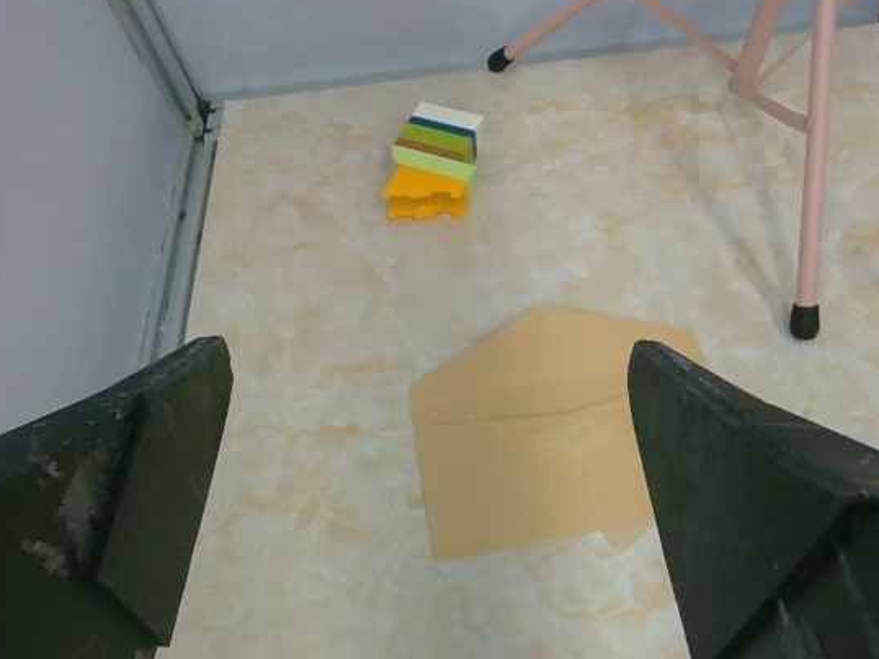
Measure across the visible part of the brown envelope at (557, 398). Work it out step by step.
Actual size ~ 16.8 cm
Edges: (543, 309), (580, 533)
Apparent size = sqrt((580 - 543)**2 + (533 - 309)**2) = 227 px
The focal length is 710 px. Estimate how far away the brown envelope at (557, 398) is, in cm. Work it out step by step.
Depth = focal length * actual size / apparent size = 710 * 16.8 / 227 = 52.5 cm
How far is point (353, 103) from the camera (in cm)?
72.2
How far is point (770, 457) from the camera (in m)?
0.086
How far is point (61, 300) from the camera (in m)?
0.528
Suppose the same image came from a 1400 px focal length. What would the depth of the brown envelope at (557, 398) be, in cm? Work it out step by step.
Depth = focal length * actual size / apparent size = 1400 * 16.8 / 227 = 103.6 cm
